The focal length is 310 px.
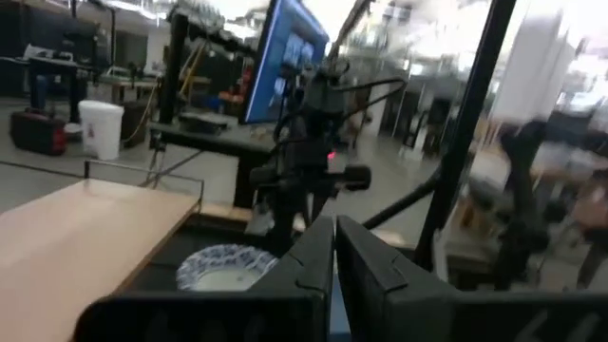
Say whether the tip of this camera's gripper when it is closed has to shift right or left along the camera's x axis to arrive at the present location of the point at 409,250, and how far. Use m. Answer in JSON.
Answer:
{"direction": "right", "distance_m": 0.263}

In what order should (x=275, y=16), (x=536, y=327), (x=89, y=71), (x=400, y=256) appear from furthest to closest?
1. (x=89, y=71)
2. (x=275, y=16)
3. (x=400, y=256)
4. (x=536, y=327)

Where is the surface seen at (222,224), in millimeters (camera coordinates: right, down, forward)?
(-207, 125, 760)

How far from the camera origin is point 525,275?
0.78 metres

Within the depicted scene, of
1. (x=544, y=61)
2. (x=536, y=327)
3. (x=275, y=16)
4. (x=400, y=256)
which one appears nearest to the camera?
(x=536, y=327)

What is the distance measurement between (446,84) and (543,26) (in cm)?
183.5

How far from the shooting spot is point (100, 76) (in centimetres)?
402.2

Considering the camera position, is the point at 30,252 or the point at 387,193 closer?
the point at 30,252

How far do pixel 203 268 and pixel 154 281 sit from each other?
0.275 feet

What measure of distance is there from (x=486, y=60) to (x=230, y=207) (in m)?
0.71

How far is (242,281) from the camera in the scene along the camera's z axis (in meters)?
0.58

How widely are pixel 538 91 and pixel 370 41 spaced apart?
8.390ft

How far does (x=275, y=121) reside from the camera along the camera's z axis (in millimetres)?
1195

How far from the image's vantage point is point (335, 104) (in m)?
0.44

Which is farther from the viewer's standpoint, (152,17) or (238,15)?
(152,17)

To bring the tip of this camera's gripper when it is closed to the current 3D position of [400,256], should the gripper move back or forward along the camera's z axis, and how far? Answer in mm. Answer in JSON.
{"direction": "back", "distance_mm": 37}

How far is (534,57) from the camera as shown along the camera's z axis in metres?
3.17

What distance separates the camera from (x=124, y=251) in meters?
0.35

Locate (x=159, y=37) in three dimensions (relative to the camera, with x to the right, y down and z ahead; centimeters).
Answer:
(-218.3, -202.2, 451.2)

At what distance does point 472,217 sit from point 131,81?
485.2 cm

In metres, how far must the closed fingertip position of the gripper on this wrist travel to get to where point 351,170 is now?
0.36

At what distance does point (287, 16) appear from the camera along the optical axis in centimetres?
98.0

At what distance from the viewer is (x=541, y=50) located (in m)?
3.13

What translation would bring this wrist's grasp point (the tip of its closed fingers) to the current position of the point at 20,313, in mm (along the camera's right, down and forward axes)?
(-244, 95, 140)

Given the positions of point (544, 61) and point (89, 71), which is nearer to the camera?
point (544, 61)

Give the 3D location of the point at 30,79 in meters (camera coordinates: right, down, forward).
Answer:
(-3.288, -1.131, 3.629)

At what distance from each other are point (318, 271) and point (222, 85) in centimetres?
446.4
